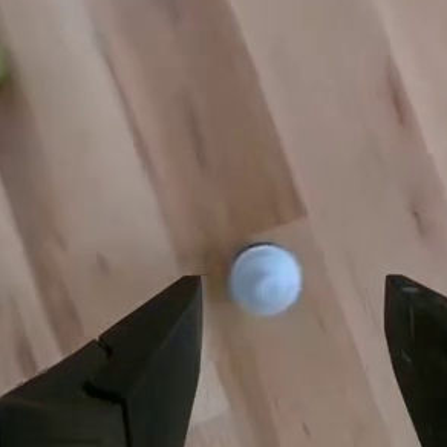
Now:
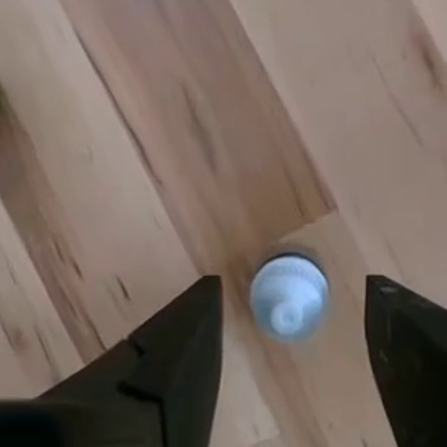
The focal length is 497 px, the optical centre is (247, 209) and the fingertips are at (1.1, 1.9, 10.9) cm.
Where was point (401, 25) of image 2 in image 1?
[378, 69]
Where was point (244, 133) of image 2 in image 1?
[233, 138]
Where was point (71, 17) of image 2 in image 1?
[90, 9]
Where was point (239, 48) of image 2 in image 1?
[239, 63]
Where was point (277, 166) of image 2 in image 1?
[259, 170]
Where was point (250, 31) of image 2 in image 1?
[251, 50]
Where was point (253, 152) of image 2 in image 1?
[239, 156]
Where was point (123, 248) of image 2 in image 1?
[108, 226]
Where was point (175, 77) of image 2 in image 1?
[178, 79]
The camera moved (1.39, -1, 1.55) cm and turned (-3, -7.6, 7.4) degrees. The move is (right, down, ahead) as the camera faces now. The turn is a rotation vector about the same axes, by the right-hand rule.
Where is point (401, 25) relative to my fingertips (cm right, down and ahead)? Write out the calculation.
In image 1: (378, 69)
Lens distortion: small
With the camera's turn undone = (378, 69) rotated by (3, 7.6, -7.4) degrees = (432, 12)
Shift in x = 432 - 401 = 31 px
Pixels from centre = 432 - 247 = 185 px
Depth = (focal length * move right - pixels from centre * move ahead) / shift = (497 * 1.39 - 185 * 1.55) / 31 = (690.83 - 286.75) / 31 = 404.08 / 31 = 13.0 cm
Right of the camera = (x - centre x) * depth / focal length = (401 - 247) * 13.0 / 497 = 4.0 cm
Down from the camera = (y - centre y) * depth / focal length = (25 - 209) * 13.0 / 497 = -4.8 cm
Offset = (right, down, depth) - fingertips = (4.0, -4.8, 13.0) - (1.1, 1.9, 10.9) = (2.9, -6.7, 2.1) cm
Is that point where the fingertips would close? no
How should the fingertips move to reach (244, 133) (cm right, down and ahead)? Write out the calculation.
In image 1: (233, 138)
Lens distortion: small
With the camera's turn undone = (233, 138) rotated by (3, 7.6, -7.4) degrees = (288, 109)
Shift in x = 288 - 244 = 44 px
Pixels from centre = 288 - 247 = 41 px
Depth = (focal length * move right - pixels from centre * move ahead) / shift = (497 * 1.39 - 41 * 1.55) / 44 = (690.83 - 63.55) / 44 = 627.28 / 44 = 14.3 cm
Right of the camera = (x - centre x) * depth / focal length = (244 - 247) * 14.3 / 497 = -0.1 cm
Down from the camera = (y - centre y) * depth / focal length = (133 - 209) * 14.3 / 497 = -2.2 cm
Offset = (right, down, depth) - fingertips = (-0.1, -2.2, 14.3) - (1.1, 1.9, 10.9) = (-1.2, -4.1, 3.4) cm
Is that point where the fingertips would close? no
